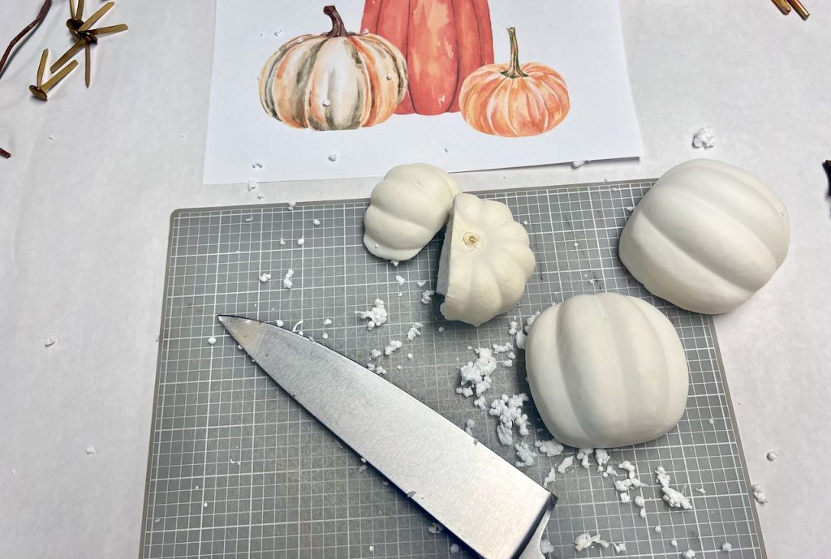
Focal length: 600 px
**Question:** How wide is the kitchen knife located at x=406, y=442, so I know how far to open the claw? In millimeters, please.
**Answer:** 42 millimeters.

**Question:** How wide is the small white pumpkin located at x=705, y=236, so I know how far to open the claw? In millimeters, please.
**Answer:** 91 millimeters.

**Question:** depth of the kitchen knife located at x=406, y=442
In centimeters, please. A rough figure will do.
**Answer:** 31 centimeters.

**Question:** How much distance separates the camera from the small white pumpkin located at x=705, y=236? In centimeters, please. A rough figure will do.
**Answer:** 31 centimeters.

